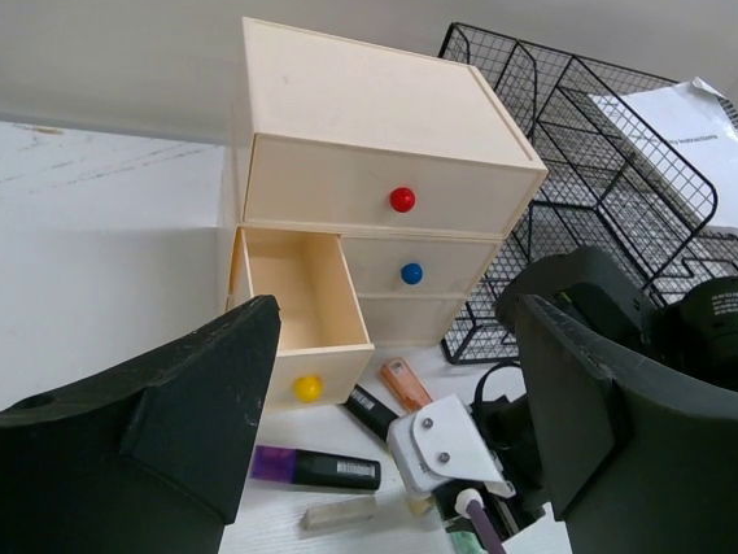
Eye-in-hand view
<question>is the yellow knob on the gripper's right side
Yes or no?</question>
<answer>No.</answer>
<question>how far do the fingers have to go forward to get to the white eraser near (356, 509)
Tell me briefly.</question>
<answer>Around 0.008 m forward.</answer>
<question>How far must the arm move sideways so the gripper is aligned with the white eraser near (356, 509)? Tell me briefly.</question>
<answer>Best guess: 0.038 m to the left.</answer>
<question>Along the direction of approach, how far does the yellow knob lie ahead of the tips? Tell me briefly.</question>
<answer>0.059 m ahead.</answer>
